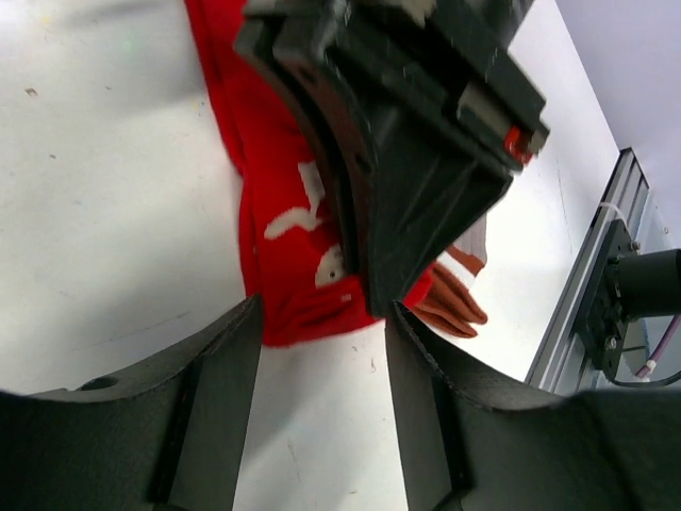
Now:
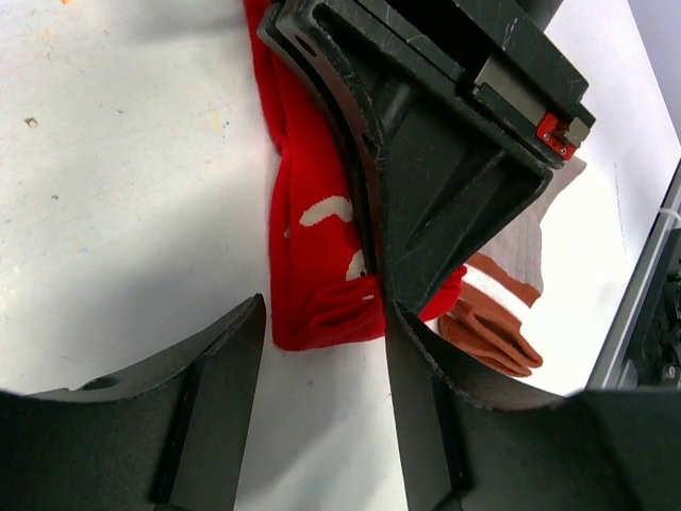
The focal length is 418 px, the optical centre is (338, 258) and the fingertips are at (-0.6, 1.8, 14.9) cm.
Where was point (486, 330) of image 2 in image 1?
[434, 288]
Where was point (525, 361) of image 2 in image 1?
[472, 317]
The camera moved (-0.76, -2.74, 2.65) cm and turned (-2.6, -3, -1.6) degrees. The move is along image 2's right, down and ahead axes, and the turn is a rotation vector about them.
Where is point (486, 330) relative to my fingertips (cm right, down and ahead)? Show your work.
Same point in image 1: (434, 288)
Lens distortion: small
Without the rotation = (434, 288) rotated by (2.6, 3, 1.6) degrees = (456, 272)
Shift in y = 272 - 330 = -58 px
Pixels from centre = 272 - 258 = 14 px
Depth = (focal length * move down - pixels from centre * move ahead) / shift = (418 * (-2.74) - 14 * 2.65) / (-58) = (-1145.32 - 37.1) / (-58) = -1182.42 / (-58) = 20.4 cm
Right of the camera = (x - centre x) * depth / focal length = (486 - 338) * 20.4 / 418 = 7.2 cm
Down from the camera = (y - centre y) * depth / focal length = (330 - 258) * 20.4 / 418 = 3.5 cm
From the fingertips = (right, down, depth) - fingertips = (7.2, 3.5, 20.4) - (-0.6, 1.8, 14.9) = (7.8, 1.7, 5.5) cm
If I closed now, would that point be between the fingertips? no
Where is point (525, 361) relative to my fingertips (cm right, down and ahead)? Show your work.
Same point in image 1: (472, 317)
Lens distortion: small
Without the rotation = (472, 317) rotated by (2.6, 3, 1.6) degrees = (494, 303)
Shift in y = 303 - 361 = -58 px
Pixels from centre = 303 - 258 = 45 px
Depth = (focal length * move down - pixels from centre * move ahead) / shift = (418 * (-2.74) - 45 * 2.65) / (-58) = (-1145.32 - 119.25) / (-58) = -1264.57 / (-58) = 21.8 cm
Right of the camera = (x - centre x) * depth / focal length = (525 - 338) * 21.8 / 418 = 9.8 cm
Down from the camera = (y - centre y) * depth / focal length = (361 - 258) * 21.8 / 418 = 5.4 cm
From the fingertips = (right, down, depth) - fingertips = (9.8, 5.4, 21.8) - (-0.6, 1.8, 14.9) = (10.4, 3.6, 6.9) cm
If I closed now, would that point be between the fingertips? no
